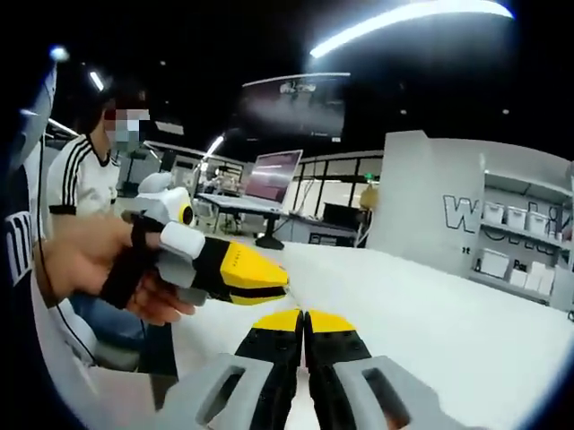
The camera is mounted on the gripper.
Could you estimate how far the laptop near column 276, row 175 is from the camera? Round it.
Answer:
77 cm
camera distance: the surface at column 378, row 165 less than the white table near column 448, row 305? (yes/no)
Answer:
no
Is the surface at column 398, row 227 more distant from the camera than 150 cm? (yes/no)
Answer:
yes
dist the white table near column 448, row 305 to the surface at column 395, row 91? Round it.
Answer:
263 cm
